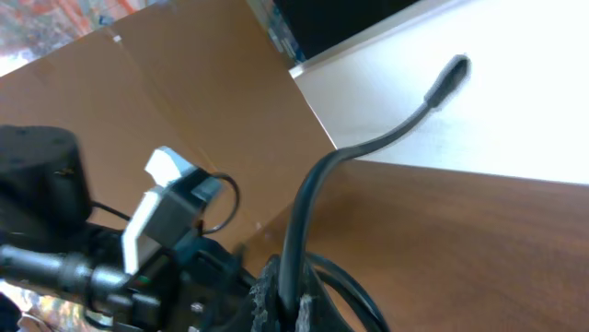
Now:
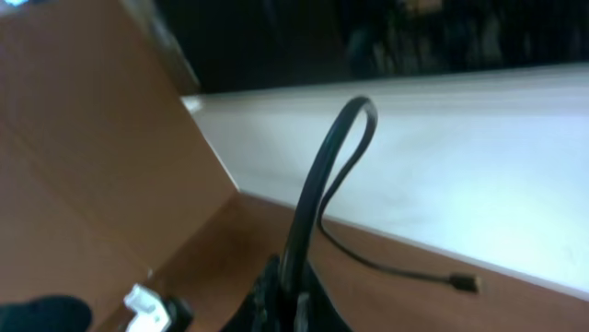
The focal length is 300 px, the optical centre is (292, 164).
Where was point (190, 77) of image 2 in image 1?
[293, 44]
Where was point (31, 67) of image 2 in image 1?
[171, 40]
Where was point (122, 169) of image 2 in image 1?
[235, 127]
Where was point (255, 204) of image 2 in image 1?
[357, 167]
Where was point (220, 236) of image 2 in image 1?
[321, 196]
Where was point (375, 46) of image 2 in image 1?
out of view
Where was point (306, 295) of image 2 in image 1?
on the gripper
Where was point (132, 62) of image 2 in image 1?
[243, 32]
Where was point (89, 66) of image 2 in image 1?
[210, 37]
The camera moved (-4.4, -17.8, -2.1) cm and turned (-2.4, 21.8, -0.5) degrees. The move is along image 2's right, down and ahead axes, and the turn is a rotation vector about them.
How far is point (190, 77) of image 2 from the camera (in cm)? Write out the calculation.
In image 1: (293, 44)
Lens distortion: small
Without the rotation = (293, 44) rotated by (2.4, -21.8, 0.5) degrees = (173, 19)
Parallax in y = 19 - 77 = -58 px
Pixels from centre = 19 - 164 = -145 px
Depth = (focal length * move down - pixels from centre * move ahead) / parallax = (300 * (-17.8) - (-145) * (-2.1)) / (-58) = (-5340 - 304.5) / (-58) = -5644.5 / (-58) = 97.3 cm
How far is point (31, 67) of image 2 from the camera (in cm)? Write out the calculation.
In image 1: (171, 40)
Lens distortion: small
Without the rotation = (171, 40) rotated by (2.4, -21.8, 0.5) degrees = (1, -16)
Parallax in y = -16 - 67 = -83 px
Pixels from centre = -16 - 164 = -180 px
Depth = (focal length * move down - pixels from centre * move ahead) / parallax = (300 * (-17.8) - (-180) * (-2.1)) / (-83) = (-5340 - 378) / (-83) = -5718 / (-83) = 68.9 cm
